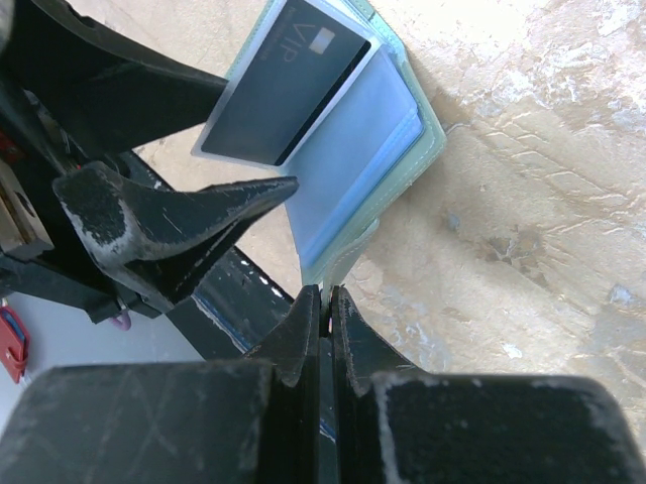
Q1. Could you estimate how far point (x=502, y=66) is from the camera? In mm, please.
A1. about 168 mm

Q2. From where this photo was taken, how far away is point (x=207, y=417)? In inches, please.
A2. about 1.2 in

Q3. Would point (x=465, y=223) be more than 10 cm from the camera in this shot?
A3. yep

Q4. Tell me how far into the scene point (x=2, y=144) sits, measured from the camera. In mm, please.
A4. about 89 mm

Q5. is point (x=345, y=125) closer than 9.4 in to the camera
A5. yep

